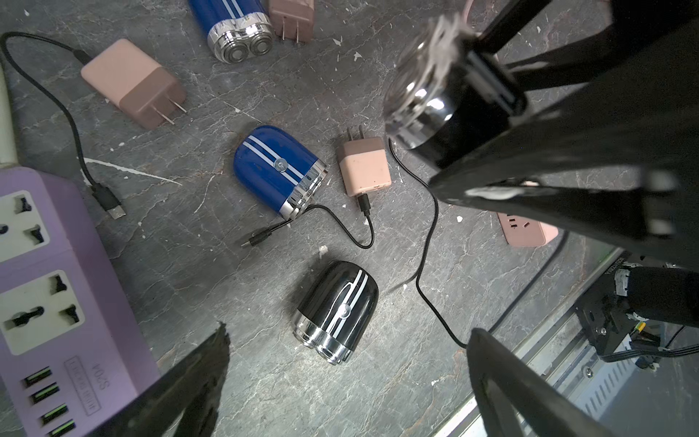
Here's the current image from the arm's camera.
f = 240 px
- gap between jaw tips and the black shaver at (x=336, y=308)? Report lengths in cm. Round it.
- 10 cm in a straight line.
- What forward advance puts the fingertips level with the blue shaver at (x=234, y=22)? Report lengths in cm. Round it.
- 18 cm forward.
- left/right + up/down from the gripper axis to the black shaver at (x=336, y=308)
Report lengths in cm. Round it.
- Go 1 cm left and 6 cm down.
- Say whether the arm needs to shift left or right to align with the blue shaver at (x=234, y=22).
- Easy: left.
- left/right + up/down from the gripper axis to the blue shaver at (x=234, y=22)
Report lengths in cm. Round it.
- It's 9 cm left and 13 cm up.
